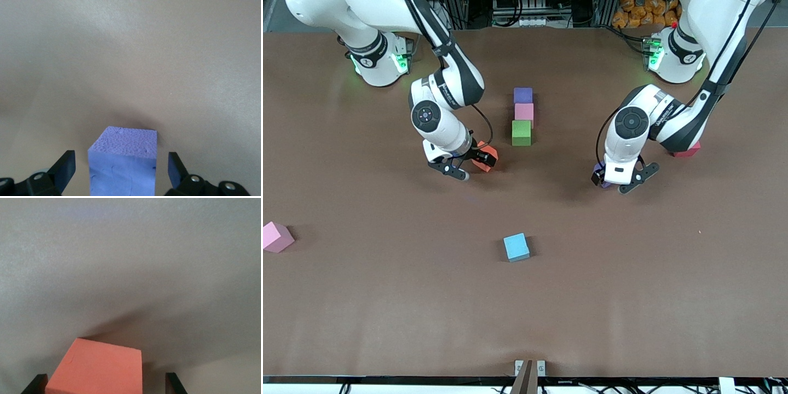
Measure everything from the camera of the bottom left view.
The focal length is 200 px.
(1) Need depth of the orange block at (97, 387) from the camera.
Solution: In camera coordinates, the orange block at (97, 387) has a depth of 11.8 cm.
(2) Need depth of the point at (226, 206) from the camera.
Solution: In camera coordinates, the point at (226, 206) has a depth of 13.5 cm.
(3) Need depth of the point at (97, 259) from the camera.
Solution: In camera coordinates, the point at (97, 259) has a depth of 14.9 cm.
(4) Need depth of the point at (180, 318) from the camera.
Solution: In camera coordinates, the point at (180, 318) has a depth of 16.0 cm.
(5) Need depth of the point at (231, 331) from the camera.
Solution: In camera coordinates, the point at (231, 331) has a depth of 16.2 cm.
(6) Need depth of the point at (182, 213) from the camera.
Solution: In camera coordinates, the point at (182, 213) has a depth of 13.8 cm.
